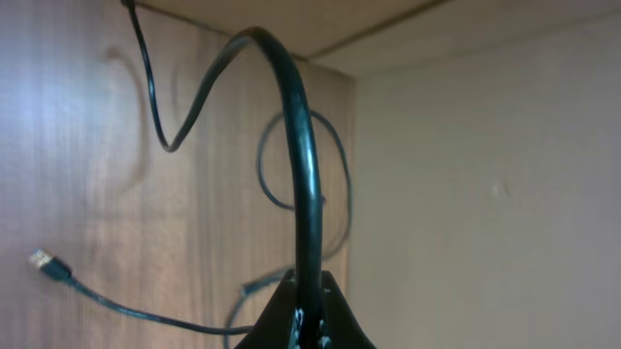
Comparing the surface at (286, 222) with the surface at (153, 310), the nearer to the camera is the surface at (153, 310).
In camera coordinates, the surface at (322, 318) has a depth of 6.5 centimeters.
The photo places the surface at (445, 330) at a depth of 42.1 centimeters.
